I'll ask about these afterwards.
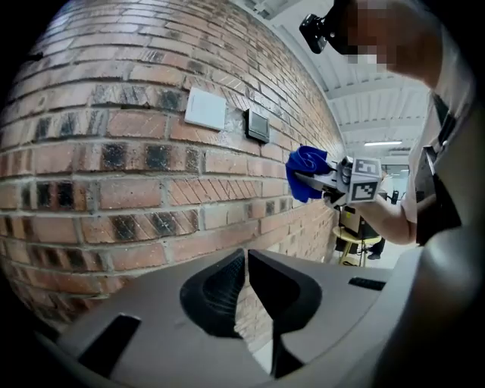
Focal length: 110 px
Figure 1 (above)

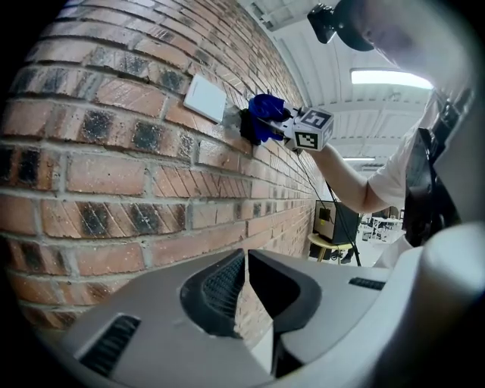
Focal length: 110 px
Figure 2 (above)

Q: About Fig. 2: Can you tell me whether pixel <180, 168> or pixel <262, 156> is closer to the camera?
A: pixel <180, 168>
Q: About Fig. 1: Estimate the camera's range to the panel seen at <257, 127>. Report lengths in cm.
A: 30.3
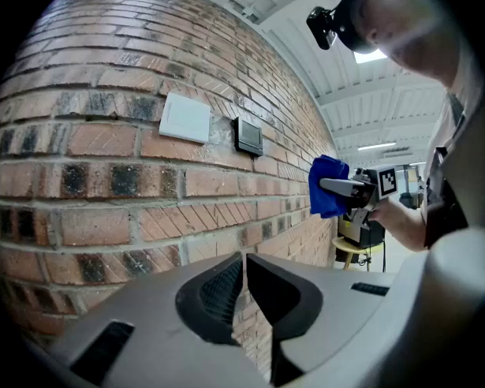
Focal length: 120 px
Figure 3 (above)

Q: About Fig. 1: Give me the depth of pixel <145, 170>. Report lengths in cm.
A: 16.0
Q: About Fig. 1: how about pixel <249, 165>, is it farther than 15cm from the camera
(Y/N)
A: Y
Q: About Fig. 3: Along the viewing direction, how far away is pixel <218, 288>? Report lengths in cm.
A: 6.8
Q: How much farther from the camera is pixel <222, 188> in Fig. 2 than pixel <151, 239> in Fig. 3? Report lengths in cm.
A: 10.8
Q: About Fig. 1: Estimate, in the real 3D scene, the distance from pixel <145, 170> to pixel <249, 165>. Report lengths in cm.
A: 23.9
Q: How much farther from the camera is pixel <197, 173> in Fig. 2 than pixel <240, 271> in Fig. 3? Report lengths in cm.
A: 10.9
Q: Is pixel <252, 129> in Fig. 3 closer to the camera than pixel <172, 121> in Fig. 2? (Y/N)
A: N
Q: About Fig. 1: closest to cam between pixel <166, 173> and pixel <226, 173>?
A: pixel <166, 173>
